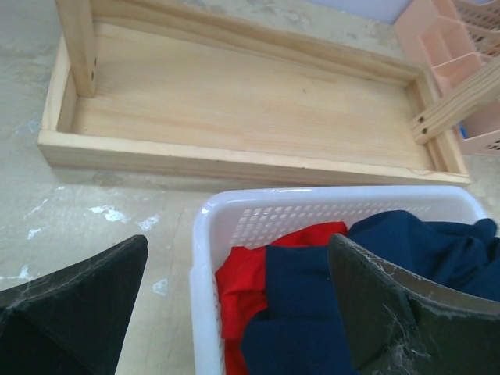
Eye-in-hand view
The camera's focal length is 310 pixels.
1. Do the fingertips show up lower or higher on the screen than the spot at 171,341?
Higher.
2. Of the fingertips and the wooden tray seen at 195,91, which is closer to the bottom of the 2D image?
The fingertips.
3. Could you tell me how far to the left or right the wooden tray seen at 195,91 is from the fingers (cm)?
6.9 cm to the left.
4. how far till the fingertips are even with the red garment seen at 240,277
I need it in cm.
4.7 cm.
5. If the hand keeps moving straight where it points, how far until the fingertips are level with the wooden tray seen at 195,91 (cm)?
29.7 cm.
